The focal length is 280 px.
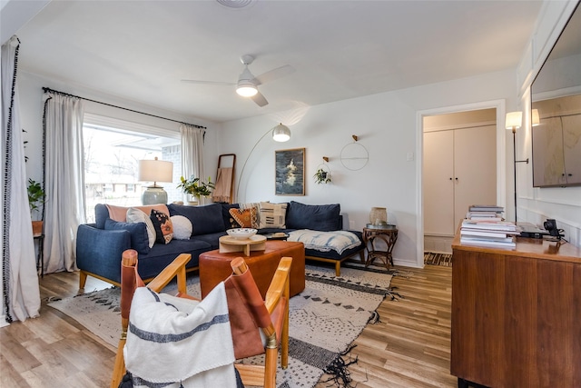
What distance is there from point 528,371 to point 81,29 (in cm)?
379

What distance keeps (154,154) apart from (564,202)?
6.15m

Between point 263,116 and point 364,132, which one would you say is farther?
point 263,116

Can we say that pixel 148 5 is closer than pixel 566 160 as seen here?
No

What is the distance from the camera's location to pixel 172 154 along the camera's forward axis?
5645 mm

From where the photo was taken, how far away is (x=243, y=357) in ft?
3.14

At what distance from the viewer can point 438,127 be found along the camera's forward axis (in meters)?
4.85

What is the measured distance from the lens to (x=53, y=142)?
11.6ft

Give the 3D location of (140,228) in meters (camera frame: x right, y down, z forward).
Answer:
(-1.42, 0.33, 2.66)

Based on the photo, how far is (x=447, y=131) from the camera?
4.79 metres

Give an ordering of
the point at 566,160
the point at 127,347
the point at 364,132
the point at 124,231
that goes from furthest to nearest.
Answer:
the point at 364,132, the point at 124,231, the point at 566,160, the point at 127,347

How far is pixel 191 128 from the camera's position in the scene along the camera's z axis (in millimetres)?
5242

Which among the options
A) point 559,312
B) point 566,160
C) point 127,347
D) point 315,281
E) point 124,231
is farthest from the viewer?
point 315,281

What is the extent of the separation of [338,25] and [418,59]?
1153mm

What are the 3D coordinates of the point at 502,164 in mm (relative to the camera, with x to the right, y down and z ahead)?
(2479, -340, 3287)

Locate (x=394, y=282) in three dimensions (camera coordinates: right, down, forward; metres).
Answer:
(1.17, 0.99, 3.17)

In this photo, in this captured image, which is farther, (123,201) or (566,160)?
(123,201)

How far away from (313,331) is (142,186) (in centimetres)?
428

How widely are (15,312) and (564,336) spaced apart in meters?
3.48

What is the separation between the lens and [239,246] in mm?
2422

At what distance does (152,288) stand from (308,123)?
3971 millimetres

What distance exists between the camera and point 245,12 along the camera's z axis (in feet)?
7.14

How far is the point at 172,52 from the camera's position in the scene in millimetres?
2803
